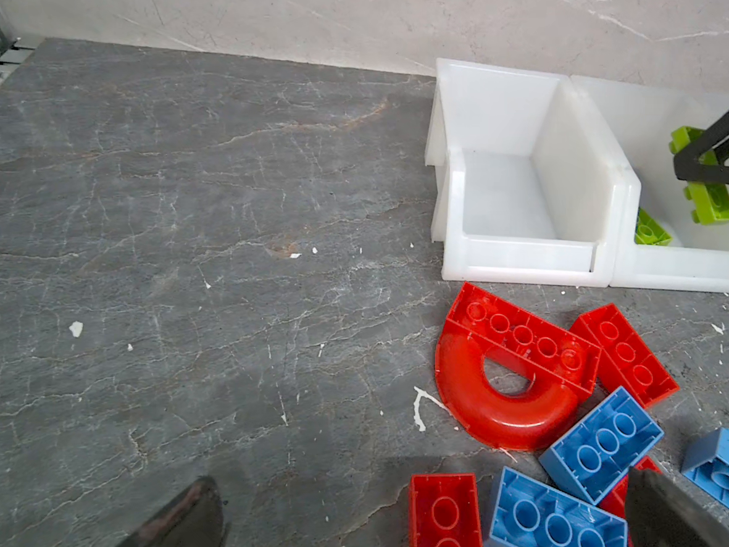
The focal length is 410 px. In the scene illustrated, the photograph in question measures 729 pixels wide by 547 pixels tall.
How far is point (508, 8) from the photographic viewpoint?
1.519 ft

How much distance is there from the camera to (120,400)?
247mm

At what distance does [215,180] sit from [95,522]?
22.7cm

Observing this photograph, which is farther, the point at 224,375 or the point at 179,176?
the point at 179,176

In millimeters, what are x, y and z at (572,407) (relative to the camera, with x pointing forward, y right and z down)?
(229, 123, 74)

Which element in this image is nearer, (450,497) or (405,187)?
(450,497)

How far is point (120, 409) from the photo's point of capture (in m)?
0.24

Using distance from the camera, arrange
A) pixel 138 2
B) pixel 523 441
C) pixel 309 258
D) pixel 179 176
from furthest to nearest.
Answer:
pixel 138 2 → pixel 179 176 → pixel 309 258 → pixel 523 441

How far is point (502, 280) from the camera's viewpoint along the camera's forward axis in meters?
0.27

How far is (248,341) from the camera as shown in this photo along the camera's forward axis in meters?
0.27

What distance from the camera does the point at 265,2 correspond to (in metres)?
0.47

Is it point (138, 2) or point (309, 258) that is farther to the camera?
point (138, 2)

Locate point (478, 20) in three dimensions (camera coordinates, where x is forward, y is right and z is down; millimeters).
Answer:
(473, 137, -279)

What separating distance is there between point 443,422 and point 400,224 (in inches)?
6.02

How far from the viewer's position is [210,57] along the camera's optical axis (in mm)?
475

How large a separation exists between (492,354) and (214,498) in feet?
0.61

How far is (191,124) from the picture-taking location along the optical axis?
1.313 ft

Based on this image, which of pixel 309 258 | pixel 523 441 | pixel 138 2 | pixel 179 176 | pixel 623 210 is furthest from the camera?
pixel 138 2

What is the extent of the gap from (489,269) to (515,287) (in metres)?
0.04

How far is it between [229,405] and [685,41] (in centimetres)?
64.1

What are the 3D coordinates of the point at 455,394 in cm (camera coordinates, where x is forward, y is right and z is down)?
(23.8, 5.5, 6.6)

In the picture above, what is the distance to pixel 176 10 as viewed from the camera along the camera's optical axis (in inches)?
19.08

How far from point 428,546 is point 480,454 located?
0.06 metres
